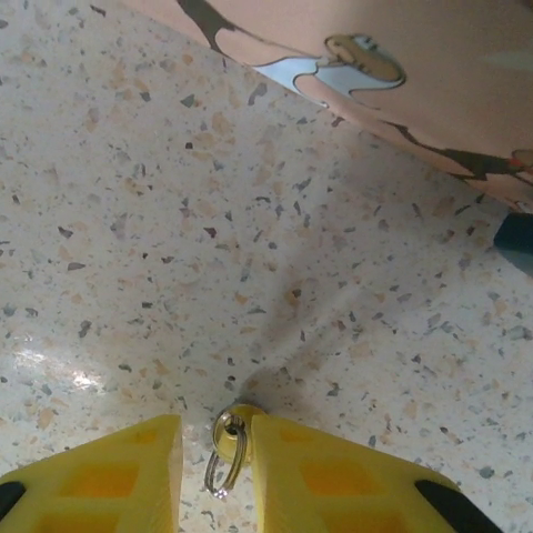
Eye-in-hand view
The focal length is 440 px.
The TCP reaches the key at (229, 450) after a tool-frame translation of zero centimetres right, one centimetre down and zero centimetres forward.
